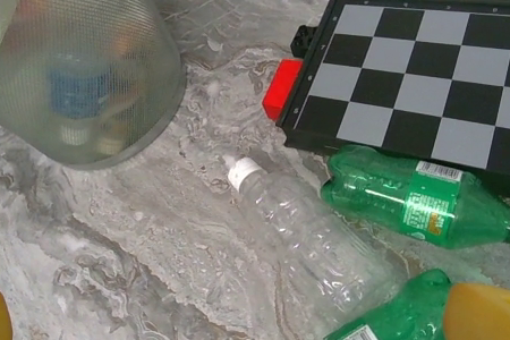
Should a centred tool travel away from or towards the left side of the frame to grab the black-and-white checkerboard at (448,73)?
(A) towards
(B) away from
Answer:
(B)
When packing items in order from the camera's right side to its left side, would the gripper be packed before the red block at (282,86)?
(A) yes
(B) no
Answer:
(B)
